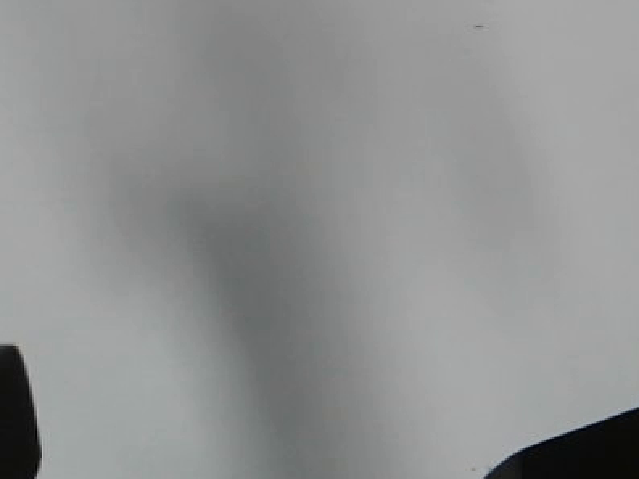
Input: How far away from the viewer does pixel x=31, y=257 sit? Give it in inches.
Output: About 10.5 in.
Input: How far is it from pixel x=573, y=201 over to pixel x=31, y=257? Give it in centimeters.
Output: That's roughly 19.0 cm.
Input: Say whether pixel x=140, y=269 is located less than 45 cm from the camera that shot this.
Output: yep
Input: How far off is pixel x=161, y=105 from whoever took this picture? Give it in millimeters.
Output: It's roughly 267 mm from the lens.
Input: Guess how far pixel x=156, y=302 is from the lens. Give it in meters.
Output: About 0.274 m from the camera.
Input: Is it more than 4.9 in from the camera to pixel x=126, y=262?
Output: yep
